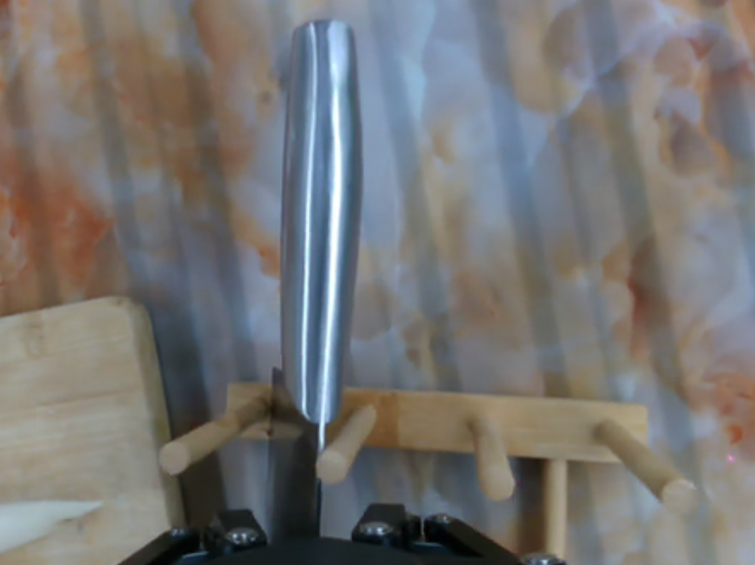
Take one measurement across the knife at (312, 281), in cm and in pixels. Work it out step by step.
Physical size ≈ 2.2 cm
Endpoints: (281, 280), (352, 283)
Size in the image = √((352 − 281)² + (283 − 280)²) = 71 px
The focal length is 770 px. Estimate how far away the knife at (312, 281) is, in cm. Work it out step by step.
Distance from the camera = focal length × physical size ÷ size in the image = 770 × 2.2 ÷ 71 = 23.9 cm
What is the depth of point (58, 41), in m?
0.331
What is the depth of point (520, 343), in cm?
30.0
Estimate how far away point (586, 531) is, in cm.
29.6
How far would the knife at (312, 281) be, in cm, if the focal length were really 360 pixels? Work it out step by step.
Distance from the camera = focal length × physical size ÷ size in the image = 360 × 2.2 ÷ 71 = 11.2 cm
